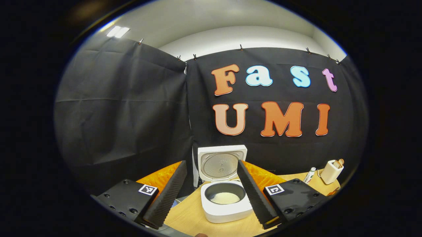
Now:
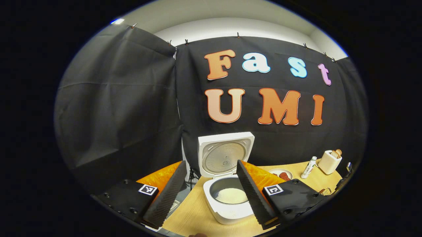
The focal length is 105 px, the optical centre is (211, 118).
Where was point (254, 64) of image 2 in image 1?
[257, 78]
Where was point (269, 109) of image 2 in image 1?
[271, 122]
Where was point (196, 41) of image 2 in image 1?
[203, 56]
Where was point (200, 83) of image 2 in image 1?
[209, 98]
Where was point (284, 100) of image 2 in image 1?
[286, 113]
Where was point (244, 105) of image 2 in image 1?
[248, 119]
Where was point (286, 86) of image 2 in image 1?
[289, 98]
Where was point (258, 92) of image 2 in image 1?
[260, 106]
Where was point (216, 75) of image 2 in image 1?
[222, 91]
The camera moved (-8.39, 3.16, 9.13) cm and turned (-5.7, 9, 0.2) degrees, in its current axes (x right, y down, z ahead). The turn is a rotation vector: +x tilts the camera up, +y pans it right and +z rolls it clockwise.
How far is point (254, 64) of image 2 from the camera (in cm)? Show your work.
In image 1: (257, 78)
Lens distortion: too large to triangulate
Depth by eye ≈ 72.0 cm
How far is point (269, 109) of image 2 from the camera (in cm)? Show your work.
In image 1: (271, 122)
Lens distortion: too large to triangulate
Depth by eye ≈ 71.9 cm
